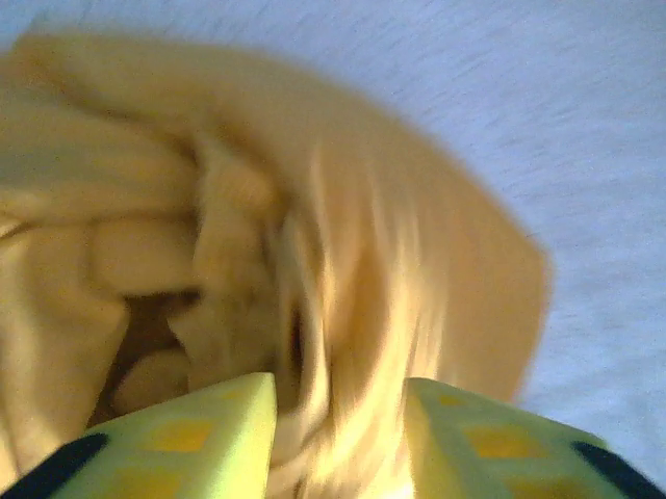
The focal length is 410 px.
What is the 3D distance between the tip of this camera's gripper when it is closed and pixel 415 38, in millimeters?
284

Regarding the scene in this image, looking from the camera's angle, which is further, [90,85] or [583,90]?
[583,90]

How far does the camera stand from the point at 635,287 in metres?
0.379

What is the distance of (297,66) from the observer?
0.852ft

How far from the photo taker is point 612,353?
1.192ft

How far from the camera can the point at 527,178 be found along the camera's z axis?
0.332 m

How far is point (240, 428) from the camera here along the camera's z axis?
6.9 cm

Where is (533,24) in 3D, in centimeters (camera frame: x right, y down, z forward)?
(17.2, -19.3, 34.4)

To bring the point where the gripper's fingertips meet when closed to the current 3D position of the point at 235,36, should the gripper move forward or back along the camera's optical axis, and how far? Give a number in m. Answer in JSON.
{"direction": "forward", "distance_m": 0.153}

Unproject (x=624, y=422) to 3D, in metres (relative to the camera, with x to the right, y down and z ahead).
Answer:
(0.266, 0.158, 0.365)

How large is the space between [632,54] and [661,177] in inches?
4.90

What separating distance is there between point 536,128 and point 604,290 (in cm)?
16.0

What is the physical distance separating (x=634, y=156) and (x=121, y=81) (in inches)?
17.41

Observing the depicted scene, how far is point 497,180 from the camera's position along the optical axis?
320mm

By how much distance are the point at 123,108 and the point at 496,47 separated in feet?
0.986

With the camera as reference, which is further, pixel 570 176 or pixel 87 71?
pixel 570 176

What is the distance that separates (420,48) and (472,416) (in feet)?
0.954

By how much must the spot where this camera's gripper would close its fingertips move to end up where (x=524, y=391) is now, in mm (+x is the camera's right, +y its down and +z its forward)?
(152, 80, 229)

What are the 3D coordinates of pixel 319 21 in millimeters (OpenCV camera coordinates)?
(-9, -152, 268)

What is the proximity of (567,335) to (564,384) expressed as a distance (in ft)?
0.134

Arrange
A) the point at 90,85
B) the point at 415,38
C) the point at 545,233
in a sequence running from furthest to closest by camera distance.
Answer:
1. the point at 545,233
2. the point at 415,38
3. the point at 90,85

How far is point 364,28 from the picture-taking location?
280mm

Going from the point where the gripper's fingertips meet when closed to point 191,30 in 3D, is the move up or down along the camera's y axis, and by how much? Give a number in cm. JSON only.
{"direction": "up", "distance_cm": 16.3}

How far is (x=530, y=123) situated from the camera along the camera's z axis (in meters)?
0.337

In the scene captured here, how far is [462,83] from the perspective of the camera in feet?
1.021

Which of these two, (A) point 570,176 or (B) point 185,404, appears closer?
(B) point 185,404

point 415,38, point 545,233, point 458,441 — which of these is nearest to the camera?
point 458,441
